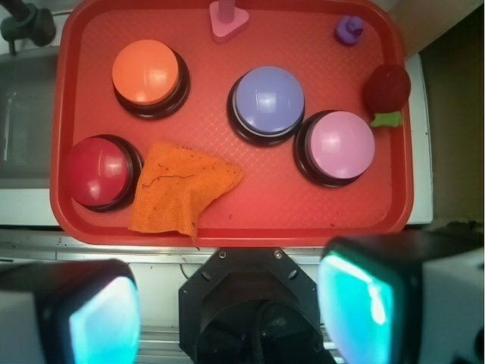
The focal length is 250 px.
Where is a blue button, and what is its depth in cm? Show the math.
Position in the image: (267, 101)
Opposite edges: (267, 66), (267, 140)
Size in the image = 140 - 66 = 74 px
Physical size ≈ 7.8 cm
Depth = focal length · physical size / size in the image = 250 · 7.8 / 74 = 26.4 cm
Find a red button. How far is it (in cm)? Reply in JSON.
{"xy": [98, 171], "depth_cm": 24.6}
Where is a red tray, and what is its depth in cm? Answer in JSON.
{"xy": [318, 208], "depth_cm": 29.0}
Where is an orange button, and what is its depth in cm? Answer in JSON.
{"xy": [148, 76], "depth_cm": 25.9}
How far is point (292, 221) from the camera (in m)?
0.288
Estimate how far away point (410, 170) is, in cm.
28.4
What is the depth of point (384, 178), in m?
0.294
